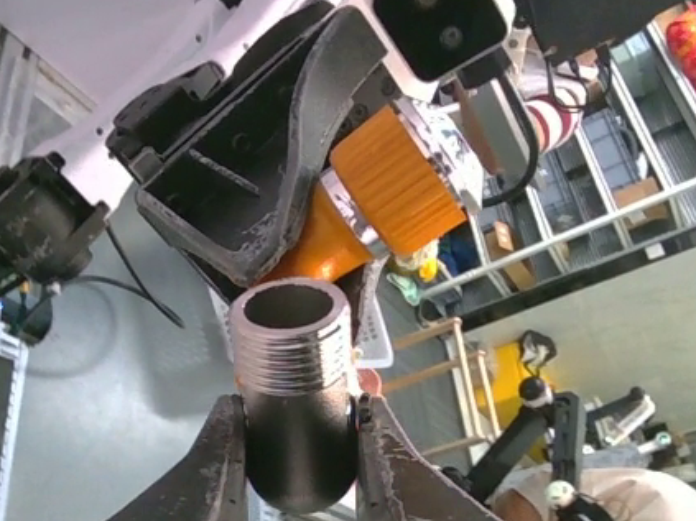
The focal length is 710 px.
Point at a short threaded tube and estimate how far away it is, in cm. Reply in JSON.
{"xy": [292, 360], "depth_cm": 11.2}
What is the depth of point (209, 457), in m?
0.103
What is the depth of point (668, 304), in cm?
422.5
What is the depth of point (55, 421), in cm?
61.9
